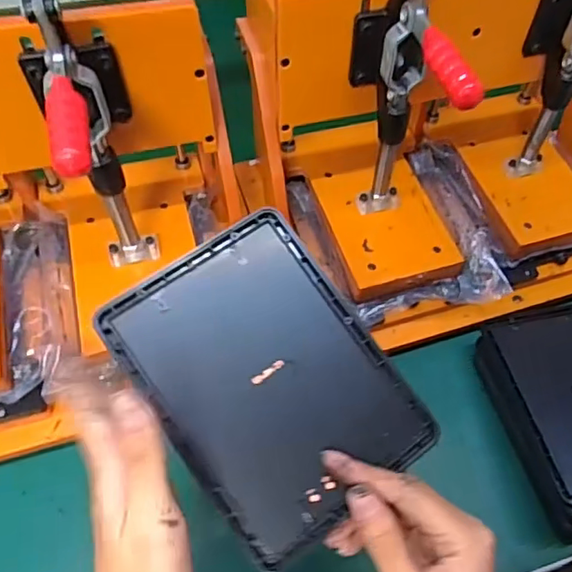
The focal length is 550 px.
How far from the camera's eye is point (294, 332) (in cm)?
30.8

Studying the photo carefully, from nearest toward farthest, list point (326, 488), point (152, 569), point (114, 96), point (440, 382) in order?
point (152, 569) → point (326, 488) → point (114, 96) → point (440, 382)

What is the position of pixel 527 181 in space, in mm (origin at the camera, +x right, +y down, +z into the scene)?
(240, -104, 532)

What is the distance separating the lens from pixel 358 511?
0.894 feet

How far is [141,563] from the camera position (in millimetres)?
231

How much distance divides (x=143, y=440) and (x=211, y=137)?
0.282 m

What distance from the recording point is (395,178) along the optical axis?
53.6cm

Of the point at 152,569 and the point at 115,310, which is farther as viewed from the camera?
the point at 115,310

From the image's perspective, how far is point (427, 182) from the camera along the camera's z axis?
0.554 meters

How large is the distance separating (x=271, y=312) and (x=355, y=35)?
22.4 centimetres

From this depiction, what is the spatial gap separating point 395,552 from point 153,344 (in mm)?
163

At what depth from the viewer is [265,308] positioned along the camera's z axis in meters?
0.312

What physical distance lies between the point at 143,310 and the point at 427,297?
265mm

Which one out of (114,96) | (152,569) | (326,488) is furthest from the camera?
(114,96)

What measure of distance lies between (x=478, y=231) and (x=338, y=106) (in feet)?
0.574

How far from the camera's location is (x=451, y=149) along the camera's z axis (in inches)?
22.17

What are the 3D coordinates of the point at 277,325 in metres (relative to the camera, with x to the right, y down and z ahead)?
(-0.004, 0.022, 0.309)

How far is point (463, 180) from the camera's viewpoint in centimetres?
54.7

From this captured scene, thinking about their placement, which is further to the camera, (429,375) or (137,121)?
(429,375)

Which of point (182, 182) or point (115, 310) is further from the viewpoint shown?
point (182, 182)

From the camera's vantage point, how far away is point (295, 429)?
0.963 feet

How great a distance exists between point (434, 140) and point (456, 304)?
194 mm

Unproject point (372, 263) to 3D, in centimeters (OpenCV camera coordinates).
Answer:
(7.6, -1.9, 48.2)
